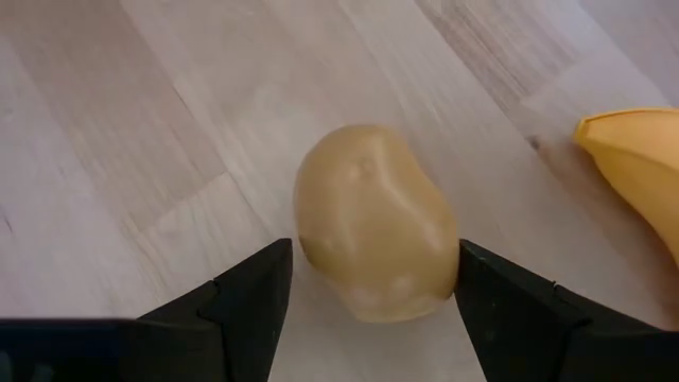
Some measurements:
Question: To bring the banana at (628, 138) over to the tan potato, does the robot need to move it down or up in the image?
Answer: down

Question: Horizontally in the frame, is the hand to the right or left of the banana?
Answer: left

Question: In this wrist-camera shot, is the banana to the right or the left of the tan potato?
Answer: right

